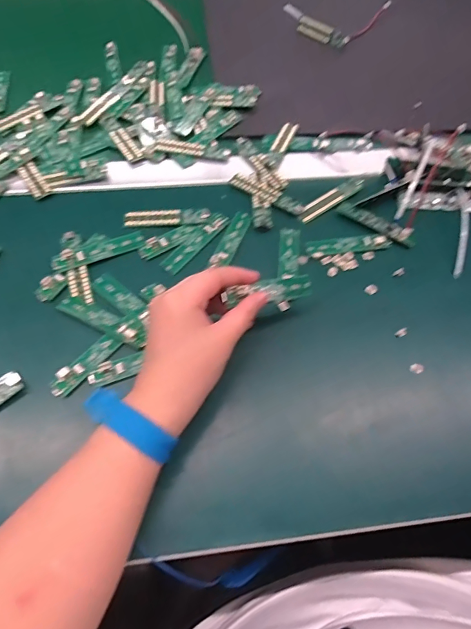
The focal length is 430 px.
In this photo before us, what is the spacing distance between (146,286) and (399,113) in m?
0.63

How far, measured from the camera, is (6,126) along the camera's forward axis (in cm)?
48.6

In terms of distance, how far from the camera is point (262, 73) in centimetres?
93.2

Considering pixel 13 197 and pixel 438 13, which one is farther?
pixel 438 13

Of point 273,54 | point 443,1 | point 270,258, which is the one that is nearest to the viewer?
point 270,258

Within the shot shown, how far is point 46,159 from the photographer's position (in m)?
0.46

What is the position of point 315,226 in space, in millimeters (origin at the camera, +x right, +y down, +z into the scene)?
(81, -89, 434)

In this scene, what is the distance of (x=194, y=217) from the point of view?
42.6 cm

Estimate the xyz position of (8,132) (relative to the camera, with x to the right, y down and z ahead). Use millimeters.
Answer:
(-254, -203, 479)

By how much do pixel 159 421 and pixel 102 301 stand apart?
0.14 metres

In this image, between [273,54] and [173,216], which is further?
[273,54]

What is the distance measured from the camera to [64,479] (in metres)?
0.27

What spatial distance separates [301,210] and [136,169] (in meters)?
0.19

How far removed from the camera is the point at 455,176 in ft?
1.48

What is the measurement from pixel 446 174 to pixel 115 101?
0.38 m

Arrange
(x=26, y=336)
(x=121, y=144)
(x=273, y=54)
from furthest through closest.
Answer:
1. (x=273, y=54)
2. (x=121, y=144)
3. (x=26, y=336)

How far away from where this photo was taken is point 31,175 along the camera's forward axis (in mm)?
444

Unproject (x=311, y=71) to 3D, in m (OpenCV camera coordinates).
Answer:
(0.152, -0.484, 0.853)

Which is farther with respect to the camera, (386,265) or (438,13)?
(438,13)

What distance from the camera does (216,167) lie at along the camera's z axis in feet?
1.55

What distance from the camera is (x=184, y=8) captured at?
657mm

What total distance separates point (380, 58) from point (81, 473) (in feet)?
2.60

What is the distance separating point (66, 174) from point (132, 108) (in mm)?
126
